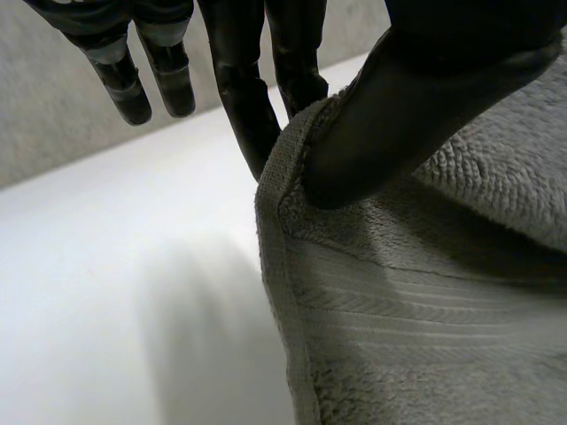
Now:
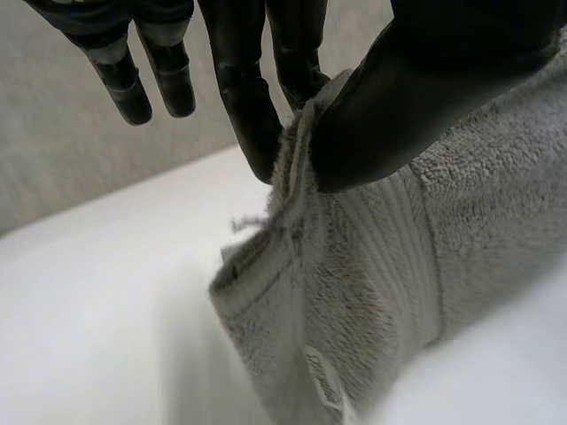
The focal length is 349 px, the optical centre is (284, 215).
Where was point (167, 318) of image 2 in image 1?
[59, 331]
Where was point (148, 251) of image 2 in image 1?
[48, 252]
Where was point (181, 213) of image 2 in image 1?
[92, 206]
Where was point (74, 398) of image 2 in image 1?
out of view
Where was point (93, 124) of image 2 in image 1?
out of view
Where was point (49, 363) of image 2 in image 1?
out of view
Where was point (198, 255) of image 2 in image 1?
[103, 254]
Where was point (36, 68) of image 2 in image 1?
out of view
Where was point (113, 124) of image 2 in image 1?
[11, 104]
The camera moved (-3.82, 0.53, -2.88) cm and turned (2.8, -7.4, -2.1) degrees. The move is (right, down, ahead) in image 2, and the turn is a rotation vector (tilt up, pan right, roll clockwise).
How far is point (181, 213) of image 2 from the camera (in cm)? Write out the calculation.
Match in image 1: (92, 206)
Lens distortion: small
Without the rotation = (92, 206) rotated by (-2.8, 7.4, 2.1) degrees = (147, 217)
Parallax in x = 147 - 181 = -34 px
Pixels from centre = 147 - 284 = -137 px
Depth = (focal length · move right - pixels from centre · move ahead) / parallax = (349 · (-3.82) - (-137) · (-2.88)) / (-34) = (-1333.18 - 394.56) / (-34) = -1727.74 / (-34) = 50.8 cm
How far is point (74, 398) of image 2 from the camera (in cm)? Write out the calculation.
Match in image 1: out of view, so can't triangulate
Depth by eye ≈ 26.7 cm
